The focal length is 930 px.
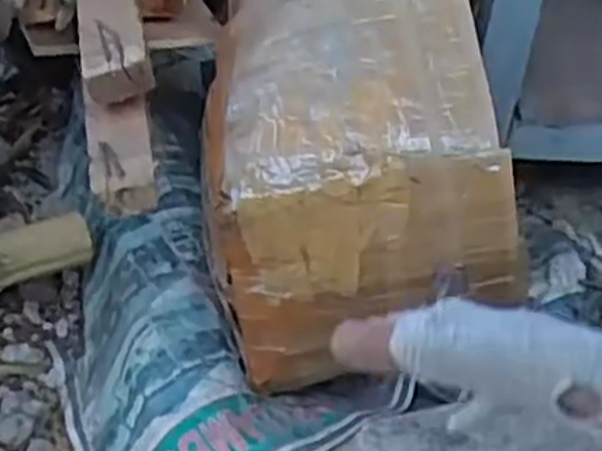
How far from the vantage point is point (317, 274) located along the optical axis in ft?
2.97

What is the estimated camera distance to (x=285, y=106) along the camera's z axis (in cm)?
89.2

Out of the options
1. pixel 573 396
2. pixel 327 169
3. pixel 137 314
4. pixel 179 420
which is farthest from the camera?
pixel 137 314

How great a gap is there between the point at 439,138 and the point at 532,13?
0.777ft

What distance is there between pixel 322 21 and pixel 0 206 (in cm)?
64.8

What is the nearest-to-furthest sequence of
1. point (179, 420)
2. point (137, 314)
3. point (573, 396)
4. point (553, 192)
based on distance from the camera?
1. point (573, 396)
2. point (179, 420)
3. point (137, 314)
4. point (553, 192)

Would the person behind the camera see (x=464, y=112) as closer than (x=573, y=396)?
No

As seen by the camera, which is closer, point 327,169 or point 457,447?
point 327,169

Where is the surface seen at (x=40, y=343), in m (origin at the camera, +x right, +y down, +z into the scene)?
(-0.333, 0.150, 1.183)

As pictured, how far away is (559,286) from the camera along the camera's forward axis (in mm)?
1330

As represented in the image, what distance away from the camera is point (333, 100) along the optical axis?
89.1 centimetres

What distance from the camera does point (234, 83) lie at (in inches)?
36.39

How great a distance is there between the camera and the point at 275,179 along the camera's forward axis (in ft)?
2.82

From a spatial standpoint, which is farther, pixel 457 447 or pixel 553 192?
pixel 553 192

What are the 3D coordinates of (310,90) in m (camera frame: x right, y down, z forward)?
(0.009, -0.131, 0.895)

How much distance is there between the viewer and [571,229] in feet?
4.58

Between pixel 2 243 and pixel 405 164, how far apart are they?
1.606 feet

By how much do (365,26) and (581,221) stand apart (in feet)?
2.05

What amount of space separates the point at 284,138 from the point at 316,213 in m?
0.08

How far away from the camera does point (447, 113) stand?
2.903ft

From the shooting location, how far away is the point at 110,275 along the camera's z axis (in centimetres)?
113.0

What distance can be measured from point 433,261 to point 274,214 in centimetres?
16.5

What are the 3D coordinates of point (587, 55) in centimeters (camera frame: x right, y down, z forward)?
(35.3, -21.1, 115.8)
